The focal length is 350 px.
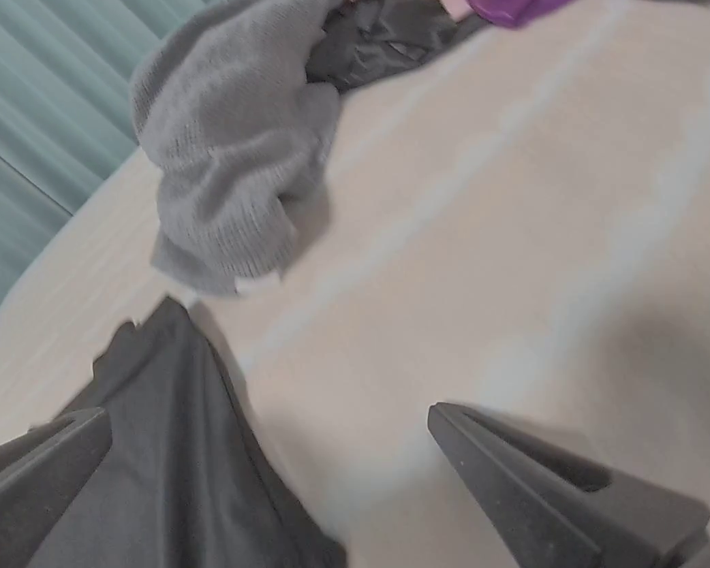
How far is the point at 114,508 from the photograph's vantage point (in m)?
0.12

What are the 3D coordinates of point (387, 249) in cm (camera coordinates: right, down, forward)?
(1.4, -1.4, 15.1)

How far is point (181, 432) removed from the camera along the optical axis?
130 millimetres

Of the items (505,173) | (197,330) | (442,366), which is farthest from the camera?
(197,330)

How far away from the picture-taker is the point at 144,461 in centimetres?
13.2

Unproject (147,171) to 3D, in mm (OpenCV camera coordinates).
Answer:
(-359, -195, 526)

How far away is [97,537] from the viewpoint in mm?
119

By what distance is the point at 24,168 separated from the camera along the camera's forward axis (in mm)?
974

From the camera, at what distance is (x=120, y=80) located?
0.97 m

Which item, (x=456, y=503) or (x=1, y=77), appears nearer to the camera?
(x=456, y=503)

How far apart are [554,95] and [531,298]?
105 millimetres

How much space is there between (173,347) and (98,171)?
4.685ft

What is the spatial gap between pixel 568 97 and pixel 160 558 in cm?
25.0

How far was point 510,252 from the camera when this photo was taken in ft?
0.40

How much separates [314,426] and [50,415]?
0.866 feet

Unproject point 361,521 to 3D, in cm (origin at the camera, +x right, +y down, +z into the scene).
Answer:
(0.5, 6.9, 9.6)

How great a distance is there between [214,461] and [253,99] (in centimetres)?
18.5

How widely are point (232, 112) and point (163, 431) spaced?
16.4 cm

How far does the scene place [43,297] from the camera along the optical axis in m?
0.48

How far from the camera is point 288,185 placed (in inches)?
7.21

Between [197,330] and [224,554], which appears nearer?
[224,554]

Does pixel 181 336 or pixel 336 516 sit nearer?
pixel 336 516

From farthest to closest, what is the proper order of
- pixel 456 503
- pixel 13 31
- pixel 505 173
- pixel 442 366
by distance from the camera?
1. pixel 13 31
2. pixel 505 173
3. pixel 442 366
4. pixel 456 503
